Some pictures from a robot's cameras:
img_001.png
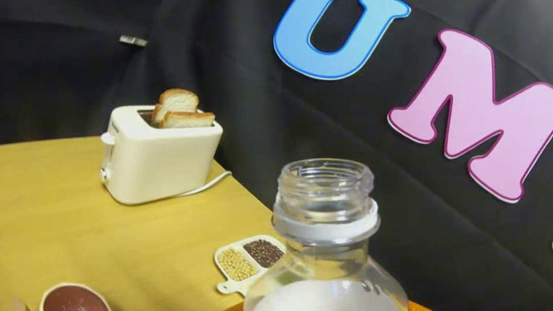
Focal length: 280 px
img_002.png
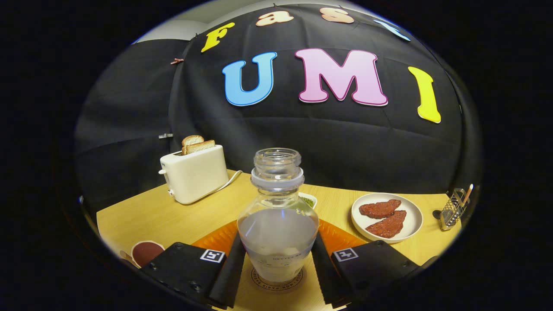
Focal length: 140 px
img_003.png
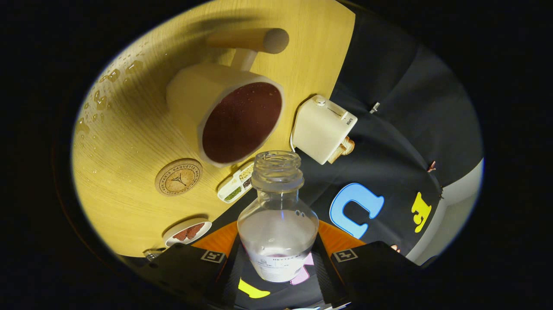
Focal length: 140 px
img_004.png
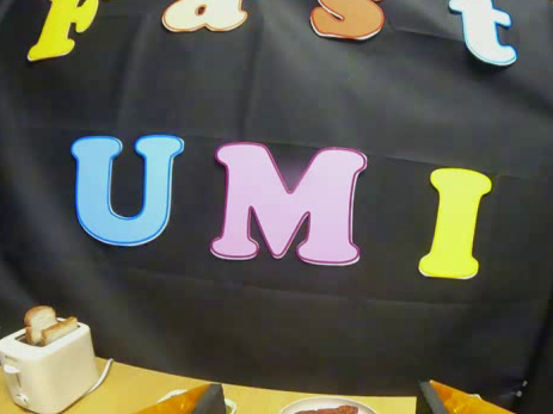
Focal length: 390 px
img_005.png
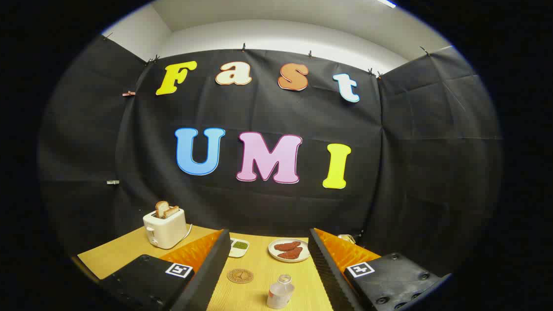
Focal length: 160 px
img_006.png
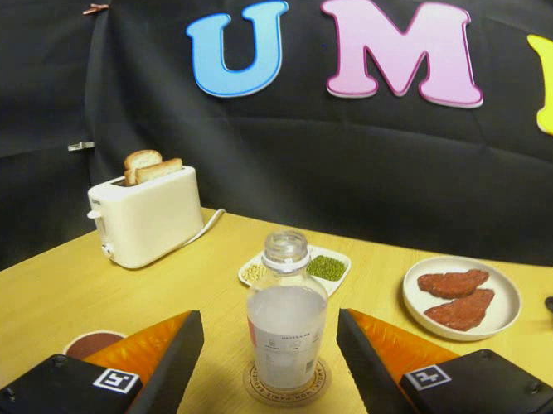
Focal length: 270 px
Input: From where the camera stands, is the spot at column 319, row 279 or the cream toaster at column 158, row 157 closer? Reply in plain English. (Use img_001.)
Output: The spot at column 319, row 279 is closer to the camera.
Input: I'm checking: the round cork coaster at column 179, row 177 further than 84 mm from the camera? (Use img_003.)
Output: yes
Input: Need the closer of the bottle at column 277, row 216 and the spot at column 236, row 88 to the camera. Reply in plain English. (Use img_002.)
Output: The bottle at column 277, row 216 is closer.
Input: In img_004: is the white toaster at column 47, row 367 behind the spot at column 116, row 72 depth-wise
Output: no
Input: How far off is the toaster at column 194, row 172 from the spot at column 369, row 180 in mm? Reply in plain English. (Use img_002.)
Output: They're about 620 mm apart.
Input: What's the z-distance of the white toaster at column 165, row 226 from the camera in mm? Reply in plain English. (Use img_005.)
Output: Around 466 mm.
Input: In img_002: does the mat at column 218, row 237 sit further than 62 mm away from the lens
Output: yes
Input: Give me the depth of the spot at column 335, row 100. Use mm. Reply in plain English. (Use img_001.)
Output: Roughly 631 mm from the viewpoint.
